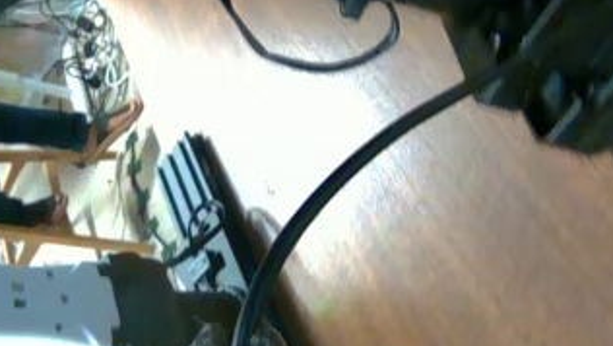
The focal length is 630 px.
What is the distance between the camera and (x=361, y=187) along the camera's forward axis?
48.1 centimetres

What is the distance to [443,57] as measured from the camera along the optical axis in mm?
447

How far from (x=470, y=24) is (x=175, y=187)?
0.445m

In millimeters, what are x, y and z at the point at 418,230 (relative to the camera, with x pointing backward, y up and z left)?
(-445, -38, -75)

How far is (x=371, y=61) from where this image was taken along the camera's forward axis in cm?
49.0

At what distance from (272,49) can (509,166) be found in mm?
249

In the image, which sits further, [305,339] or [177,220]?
[177,220]

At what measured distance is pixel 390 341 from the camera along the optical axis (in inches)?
17.69

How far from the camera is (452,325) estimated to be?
1.380 feet

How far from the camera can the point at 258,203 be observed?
1.822ft

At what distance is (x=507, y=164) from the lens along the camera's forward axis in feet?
1.340

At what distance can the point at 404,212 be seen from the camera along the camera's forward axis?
0.454 metres

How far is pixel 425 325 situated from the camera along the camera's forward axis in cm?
43.3

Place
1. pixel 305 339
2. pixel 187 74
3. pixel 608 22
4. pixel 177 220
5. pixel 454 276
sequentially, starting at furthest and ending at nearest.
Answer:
pixel 187 74
pixel 177 220
pixel 305 339
pixel 454 276
pixel 608 22

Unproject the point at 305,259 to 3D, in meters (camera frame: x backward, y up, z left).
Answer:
(-0.512, -0.068, 0.002)

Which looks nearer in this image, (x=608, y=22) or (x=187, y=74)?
(x=608, y=22)

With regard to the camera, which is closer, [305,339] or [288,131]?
[305,339]

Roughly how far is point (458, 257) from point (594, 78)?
0.835 feet

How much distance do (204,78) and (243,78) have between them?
0.060 meters

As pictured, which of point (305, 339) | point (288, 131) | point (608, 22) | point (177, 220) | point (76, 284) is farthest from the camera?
point (177, 220)

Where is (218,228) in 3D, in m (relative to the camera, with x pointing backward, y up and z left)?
(-0.547, -0.047, 0.078)

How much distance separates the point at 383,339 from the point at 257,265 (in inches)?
5.34

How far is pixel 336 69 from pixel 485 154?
14.9cm
